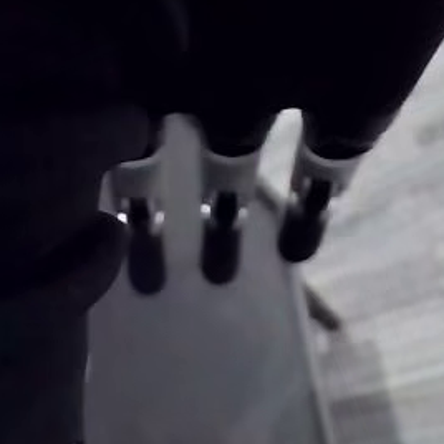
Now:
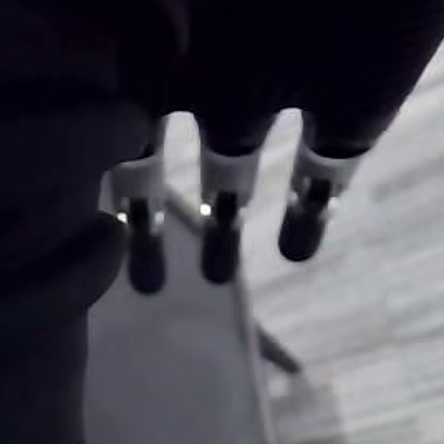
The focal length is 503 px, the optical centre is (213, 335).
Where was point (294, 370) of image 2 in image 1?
[334, 326]
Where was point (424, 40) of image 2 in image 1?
on the gripper
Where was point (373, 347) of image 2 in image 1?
[418, 299]
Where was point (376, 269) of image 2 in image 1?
[421, 218]
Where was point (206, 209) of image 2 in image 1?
on the gripper
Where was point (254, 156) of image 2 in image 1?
on the gripper
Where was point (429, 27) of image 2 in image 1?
on the gripper
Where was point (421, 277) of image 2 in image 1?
out of view
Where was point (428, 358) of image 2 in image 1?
out of view
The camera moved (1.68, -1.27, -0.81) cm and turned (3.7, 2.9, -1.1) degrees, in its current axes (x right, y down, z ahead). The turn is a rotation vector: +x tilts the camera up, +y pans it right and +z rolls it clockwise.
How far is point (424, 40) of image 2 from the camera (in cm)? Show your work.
Match in image 1: it moves with the camera, so can't triangulate
Depth by eye ≈ 7.3 cm
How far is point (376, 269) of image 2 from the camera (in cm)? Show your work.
Match in image 1: (421, 218)
Lens distortion: small
Corrected for the turn = (421, 218) rotated by (-3.7, -2.9, 1.1) degrees = (391, 257)
Shift in x = 391 - 376 = 15 px
Pixels from centre = 391 - 213 = 178 px
Depth = (focal length * move right - pixels from centre * move ahead) / shift = (503 * 1.68 - 178 * (-0.81)) / 15 = (845.04 - (-144.18)) / 15 = 989.22 / 15 = 65.9 cm
